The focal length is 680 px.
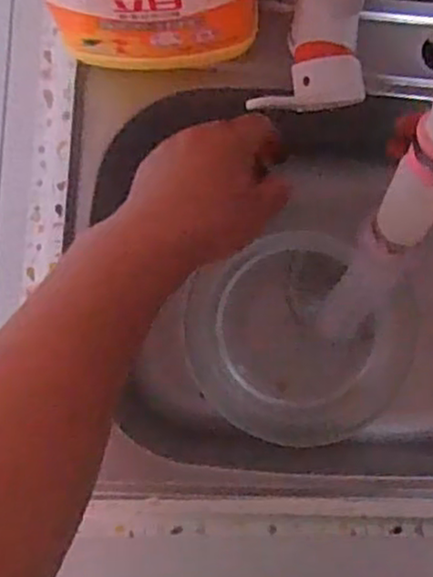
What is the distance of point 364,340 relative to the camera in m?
0.641

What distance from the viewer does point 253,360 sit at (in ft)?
2.288

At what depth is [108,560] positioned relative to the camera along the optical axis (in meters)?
0.540

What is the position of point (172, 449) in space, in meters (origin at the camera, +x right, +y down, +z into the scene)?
(-0.038, 0.147, 0.615)

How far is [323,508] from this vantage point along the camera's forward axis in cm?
53.9

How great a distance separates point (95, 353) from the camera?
30.8 cm

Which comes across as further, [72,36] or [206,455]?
[206,455]

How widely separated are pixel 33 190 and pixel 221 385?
0.235m

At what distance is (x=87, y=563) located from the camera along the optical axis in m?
0.538

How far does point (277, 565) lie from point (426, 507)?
131 millimetres

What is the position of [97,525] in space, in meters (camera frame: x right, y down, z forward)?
(-0.091, 0.186, 0.538)

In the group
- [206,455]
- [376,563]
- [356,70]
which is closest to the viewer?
[356,70]

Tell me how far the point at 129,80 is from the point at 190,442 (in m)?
0.316

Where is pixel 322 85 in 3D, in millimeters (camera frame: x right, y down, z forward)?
(76, -145, 485)

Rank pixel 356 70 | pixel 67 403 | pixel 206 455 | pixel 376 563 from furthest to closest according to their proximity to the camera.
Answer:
pixel 206 455 → pixel 376 563 → pixel 356 70 → pixel 67 403

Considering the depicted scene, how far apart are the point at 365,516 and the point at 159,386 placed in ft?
0.705

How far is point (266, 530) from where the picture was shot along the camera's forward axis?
53.8 centimetres

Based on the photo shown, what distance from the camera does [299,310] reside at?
70.7cm

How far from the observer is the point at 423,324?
749mm

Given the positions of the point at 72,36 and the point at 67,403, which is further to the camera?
the point at 72,36

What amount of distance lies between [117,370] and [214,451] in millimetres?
320

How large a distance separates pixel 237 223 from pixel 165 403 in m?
0.291

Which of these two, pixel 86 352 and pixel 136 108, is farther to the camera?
pixel 136 108
